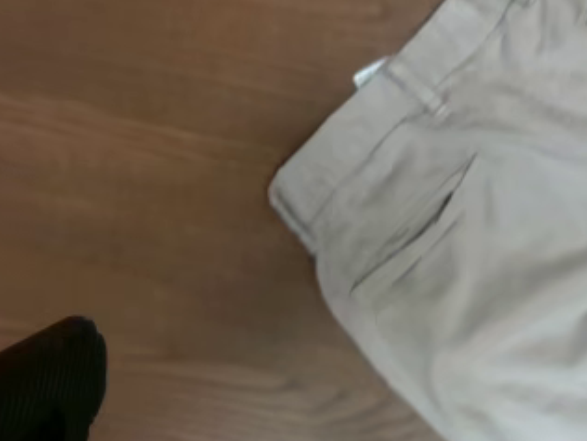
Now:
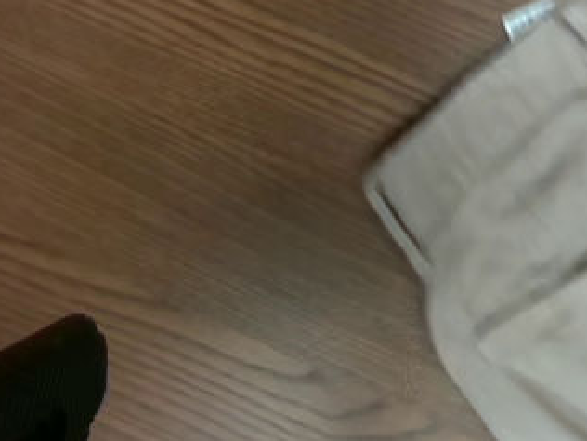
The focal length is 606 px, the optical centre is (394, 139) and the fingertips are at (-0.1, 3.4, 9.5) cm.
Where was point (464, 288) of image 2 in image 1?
[342, 258]
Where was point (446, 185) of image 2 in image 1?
[321, 186]
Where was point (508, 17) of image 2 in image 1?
[356, 74]
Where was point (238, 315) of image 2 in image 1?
[227, 352]
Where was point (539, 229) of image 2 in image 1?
[387, 211]
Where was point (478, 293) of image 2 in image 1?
[352, 261]
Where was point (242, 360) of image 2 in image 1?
[237, 385]
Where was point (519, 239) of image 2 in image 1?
[375, 219]
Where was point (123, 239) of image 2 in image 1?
[134, 312]
